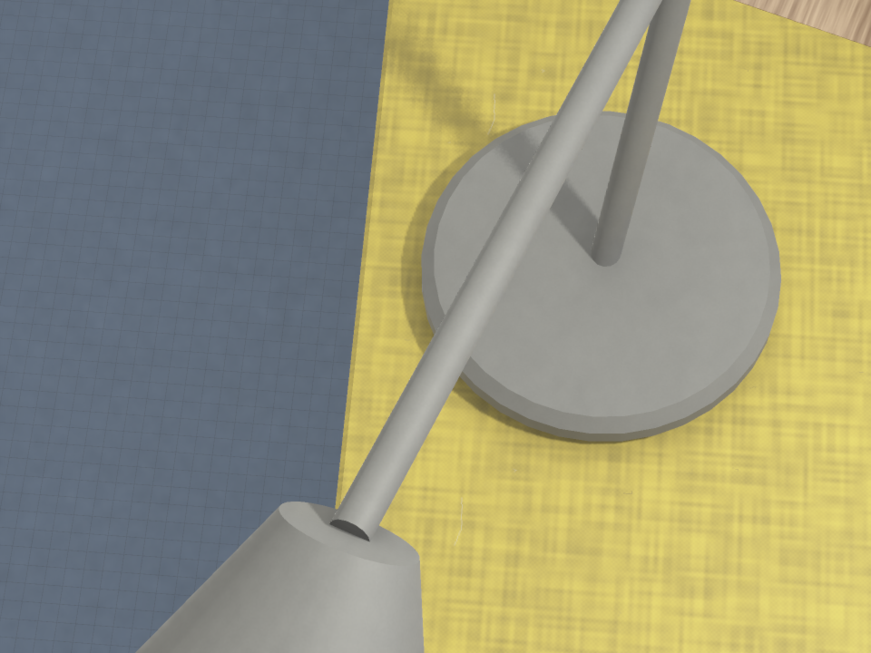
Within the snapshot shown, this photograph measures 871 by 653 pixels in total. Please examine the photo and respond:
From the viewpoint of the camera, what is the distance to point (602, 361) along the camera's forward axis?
839mm

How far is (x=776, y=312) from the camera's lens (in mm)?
853

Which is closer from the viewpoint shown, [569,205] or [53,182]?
[569,205]

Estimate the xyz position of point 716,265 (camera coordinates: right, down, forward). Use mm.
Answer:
(110, -24, 856)

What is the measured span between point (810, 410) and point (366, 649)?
0.337 metres

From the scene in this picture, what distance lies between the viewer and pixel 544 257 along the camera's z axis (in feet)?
2.816

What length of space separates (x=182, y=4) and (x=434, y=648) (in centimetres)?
101.7

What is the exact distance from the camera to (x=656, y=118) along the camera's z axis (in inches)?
31.43

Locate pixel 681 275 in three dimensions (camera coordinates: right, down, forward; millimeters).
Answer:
(96, -20, 854)

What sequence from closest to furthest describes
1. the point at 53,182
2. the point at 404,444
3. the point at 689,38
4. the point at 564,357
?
1. the point at 404,444
2. the point at 564,357
3. the point at 689,38
4. the point at 53,182

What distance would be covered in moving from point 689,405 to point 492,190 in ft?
0.389

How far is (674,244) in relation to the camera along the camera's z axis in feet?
2.822

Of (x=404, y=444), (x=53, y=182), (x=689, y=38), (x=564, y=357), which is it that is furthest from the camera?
(x=53, y=182)

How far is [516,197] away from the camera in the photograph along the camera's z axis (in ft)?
2.101

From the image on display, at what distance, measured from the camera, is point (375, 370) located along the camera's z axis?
0.858m

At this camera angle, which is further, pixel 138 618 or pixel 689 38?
pixel 138 618

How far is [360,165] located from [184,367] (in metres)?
0.211

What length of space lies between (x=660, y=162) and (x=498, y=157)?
6.5 centimetres

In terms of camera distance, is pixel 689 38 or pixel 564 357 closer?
pixel 564 357

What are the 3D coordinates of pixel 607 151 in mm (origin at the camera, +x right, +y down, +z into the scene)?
(69, -71, 878)

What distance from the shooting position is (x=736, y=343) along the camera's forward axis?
842 millimetres

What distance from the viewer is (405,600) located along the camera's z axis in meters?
0.570

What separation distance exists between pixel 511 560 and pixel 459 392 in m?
0.072
